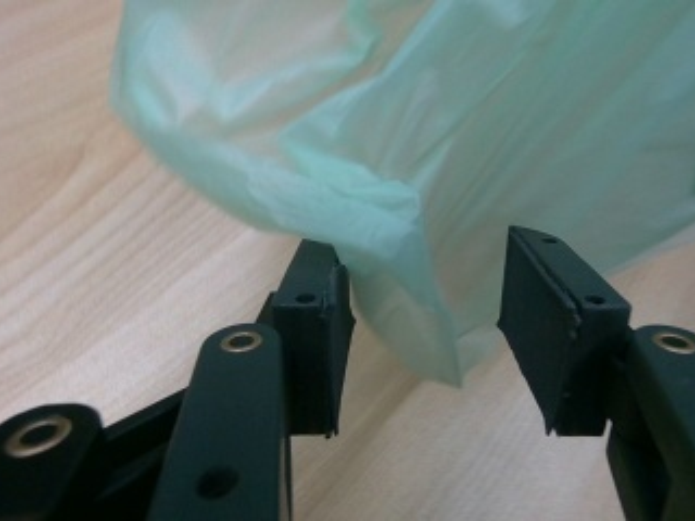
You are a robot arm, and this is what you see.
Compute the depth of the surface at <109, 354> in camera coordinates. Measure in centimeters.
Approximately 16.6 centimeters.

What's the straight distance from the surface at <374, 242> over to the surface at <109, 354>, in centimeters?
Looks like 11.0 centimeters.

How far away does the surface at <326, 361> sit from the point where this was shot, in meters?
Estimated at 0.083 meters.

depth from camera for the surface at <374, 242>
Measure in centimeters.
Roughly 10.8 centimeters from the viewpoint.

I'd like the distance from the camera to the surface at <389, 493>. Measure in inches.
Roughly 5.8 inches from the viewpoint.

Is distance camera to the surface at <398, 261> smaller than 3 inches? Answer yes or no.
No.

